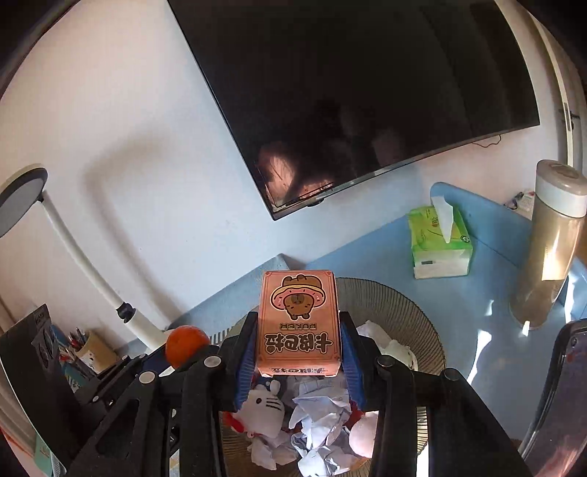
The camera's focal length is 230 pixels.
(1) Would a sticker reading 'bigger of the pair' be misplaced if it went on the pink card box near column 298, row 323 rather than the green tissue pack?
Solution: yes
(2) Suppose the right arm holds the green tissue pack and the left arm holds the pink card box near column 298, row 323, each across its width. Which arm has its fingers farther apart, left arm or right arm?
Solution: right arm
